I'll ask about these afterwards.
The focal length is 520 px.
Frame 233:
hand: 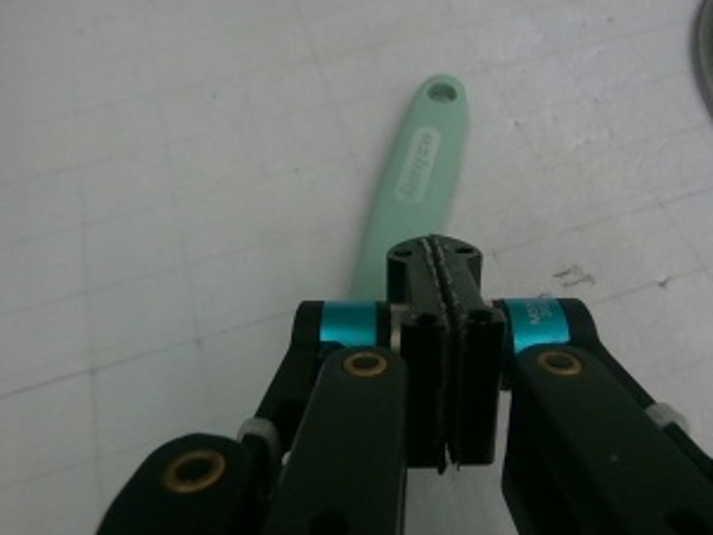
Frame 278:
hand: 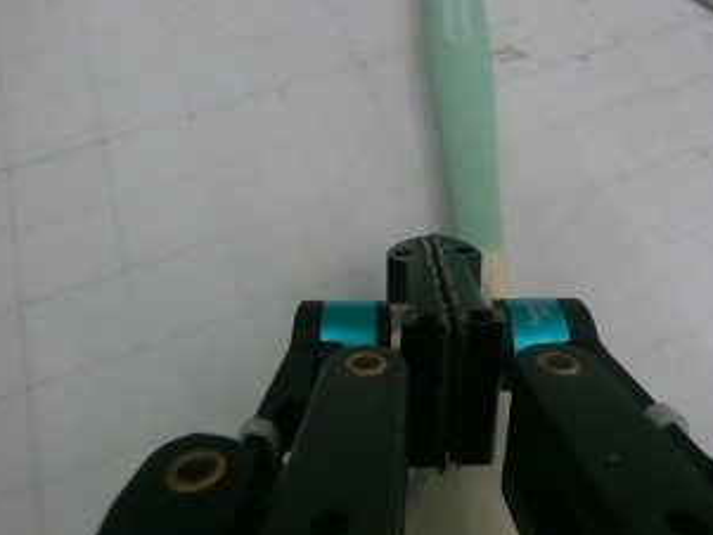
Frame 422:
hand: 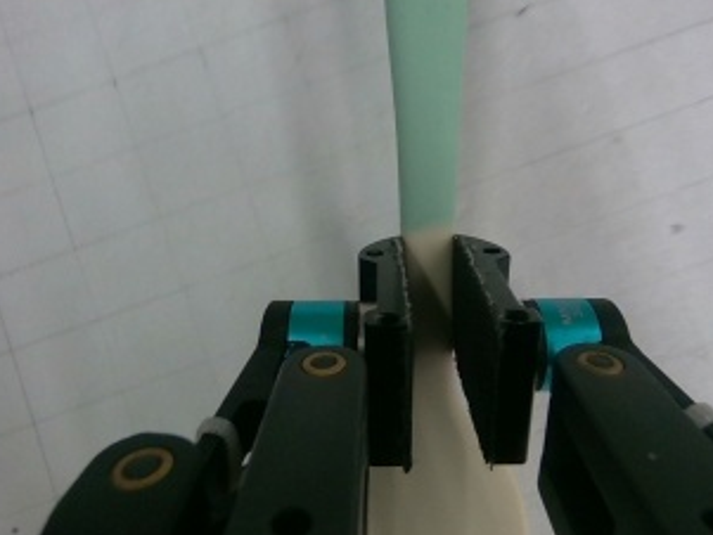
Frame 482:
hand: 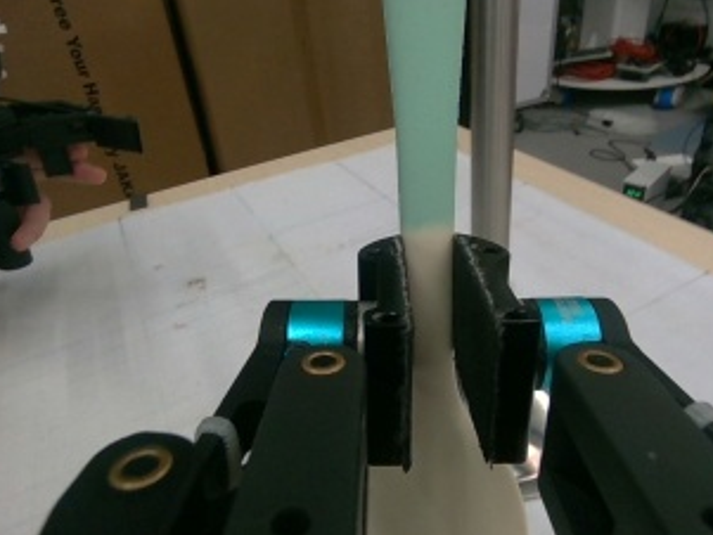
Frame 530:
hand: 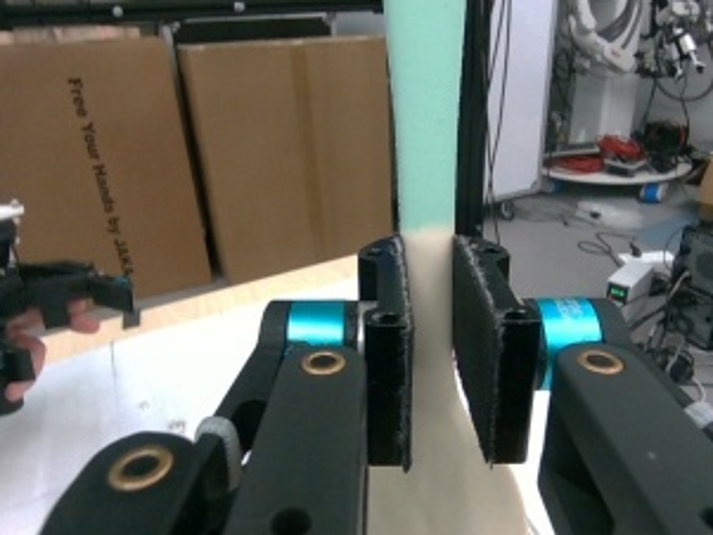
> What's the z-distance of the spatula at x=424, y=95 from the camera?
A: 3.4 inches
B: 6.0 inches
A: 3.4 inches
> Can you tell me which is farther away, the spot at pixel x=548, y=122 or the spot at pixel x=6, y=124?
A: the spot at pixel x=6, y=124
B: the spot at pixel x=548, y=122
B: the spot at pixel x=548, y=122
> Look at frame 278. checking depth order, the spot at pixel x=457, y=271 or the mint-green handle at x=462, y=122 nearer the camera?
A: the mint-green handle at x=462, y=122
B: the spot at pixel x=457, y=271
B: the spot at pixel x=457, y=271
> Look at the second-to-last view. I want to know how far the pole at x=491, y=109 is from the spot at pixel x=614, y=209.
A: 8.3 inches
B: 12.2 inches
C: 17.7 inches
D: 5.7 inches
B: 12.2 inches
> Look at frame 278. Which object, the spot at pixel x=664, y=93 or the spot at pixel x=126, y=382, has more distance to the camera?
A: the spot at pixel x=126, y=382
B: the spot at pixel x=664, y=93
B: the spot at pixel x=664, y=93
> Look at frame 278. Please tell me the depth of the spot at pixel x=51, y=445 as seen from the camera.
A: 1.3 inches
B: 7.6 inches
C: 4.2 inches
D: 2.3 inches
C: 4.2 inches
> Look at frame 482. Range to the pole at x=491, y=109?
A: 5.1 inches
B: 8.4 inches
B: 8.4 inches
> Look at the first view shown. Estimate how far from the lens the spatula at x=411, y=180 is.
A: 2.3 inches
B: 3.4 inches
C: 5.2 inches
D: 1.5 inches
C: 5.2 inches
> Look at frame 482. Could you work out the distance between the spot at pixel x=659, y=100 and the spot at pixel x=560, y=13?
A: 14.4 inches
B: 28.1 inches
B: 28.1 inches
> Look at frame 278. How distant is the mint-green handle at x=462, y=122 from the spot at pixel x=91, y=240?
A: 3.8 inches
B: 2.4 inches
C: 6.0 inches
A: 3.8 inches
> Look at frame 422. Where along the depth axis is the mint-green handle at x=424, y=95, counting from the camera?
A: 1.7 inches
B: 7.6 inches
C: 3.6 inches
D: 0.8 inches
C: 3.6 inches
